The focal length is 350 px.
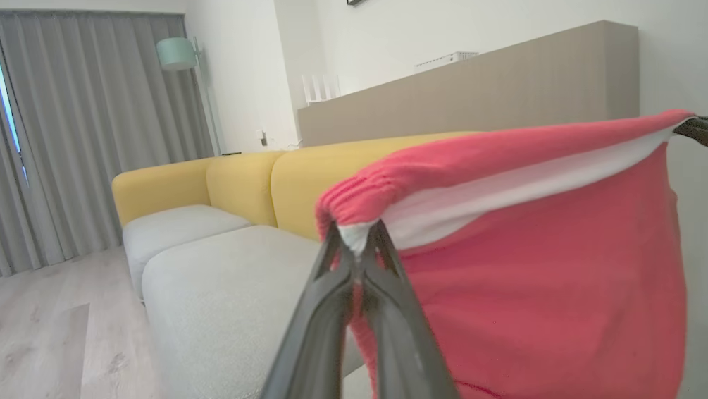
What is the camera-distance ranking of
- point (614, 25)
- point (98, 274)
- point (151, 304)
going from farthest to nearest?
point (98, 274) → point (151, 304) → point (614, 25)

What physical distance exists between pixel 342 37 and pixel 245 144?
1.217 meters

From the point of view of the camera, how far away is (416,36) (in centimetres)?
150.0

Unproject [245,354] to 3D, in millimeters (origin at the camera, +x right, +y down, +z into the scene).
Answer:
(-200, 287, 635)

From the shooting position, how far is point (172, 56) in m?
2.778

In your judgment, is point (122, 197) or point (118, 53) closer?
point (122, 197)

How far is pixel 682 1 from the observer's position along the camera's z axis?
32.15 inches

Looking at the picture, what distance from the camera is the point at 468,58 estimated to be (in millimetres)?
1041

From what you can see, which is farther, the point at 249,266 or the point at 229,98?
the point at 229,98

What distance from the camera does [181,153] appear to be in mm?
3338

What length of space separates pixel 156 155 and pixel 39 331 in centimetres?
195.4

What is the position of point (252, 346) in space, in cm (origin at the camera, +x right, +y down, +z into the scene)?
(-19.2, 27.9, 65.1)

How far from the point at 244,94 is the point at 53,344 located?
1.797 metres

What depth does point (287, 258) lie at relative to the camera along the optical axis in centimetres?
107.7

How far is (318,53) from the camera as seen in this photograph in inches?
79.05

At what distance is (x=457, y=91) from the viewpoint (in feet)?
3.590

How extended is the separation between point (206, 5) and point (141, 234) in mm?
1932

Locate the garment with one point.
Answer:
(538, 295)
